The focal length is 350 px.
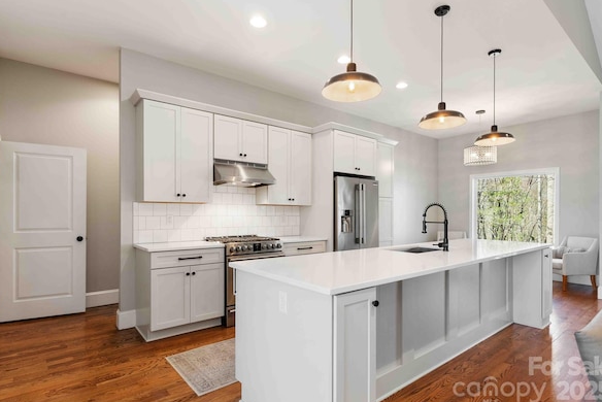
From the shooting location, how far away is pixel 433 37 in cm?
336

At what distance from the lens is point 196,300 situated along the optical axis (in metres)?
3.58

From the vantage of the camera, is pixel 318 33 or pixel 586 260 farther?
pixel 586 260

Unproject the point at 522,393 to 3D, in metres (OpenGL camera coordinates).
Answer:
(1.54, -1.33, -2.40)

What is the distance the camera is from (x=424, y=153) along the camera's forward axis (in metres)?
7.58

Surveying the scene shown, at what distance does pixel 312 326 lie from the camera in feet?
5.79

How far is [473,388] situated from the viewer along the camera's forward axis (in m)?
2.45

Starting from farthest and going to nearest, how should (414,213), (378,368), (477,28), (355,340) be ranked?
(414,213) > (477,28) > (378,368) > (355,340)

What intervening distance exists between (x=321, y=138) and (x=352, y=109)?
1297mm

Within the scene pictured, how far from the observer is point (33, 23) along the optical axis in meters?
3.31

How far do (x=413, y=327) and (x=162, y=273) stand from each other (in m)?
2.34

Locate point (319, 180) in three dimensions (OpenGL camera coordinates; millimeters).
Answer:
(261, 291, -4963)

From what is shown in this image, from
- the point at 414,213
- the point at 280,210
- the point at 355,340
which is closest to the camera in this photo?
the point at 355,340

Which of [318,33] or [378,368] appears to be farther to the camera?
[318,33]

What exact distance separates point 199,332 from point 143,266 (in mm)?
888

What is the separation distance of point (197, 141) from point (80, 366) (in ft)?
7.77

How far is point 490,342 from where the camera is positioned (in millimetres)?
3284

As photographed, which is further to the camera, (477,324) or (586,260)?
(586,260)

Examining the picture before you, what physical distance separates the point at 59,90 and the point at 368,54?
3847mm

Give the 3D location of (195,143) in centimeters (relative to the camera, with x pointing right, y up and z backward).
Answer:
(-119, 65, -392)

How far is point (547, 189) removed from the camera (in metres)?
6.37

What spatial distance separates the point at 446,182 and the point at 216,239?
18.6ft

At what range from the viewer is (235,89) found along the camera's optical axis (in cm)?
462
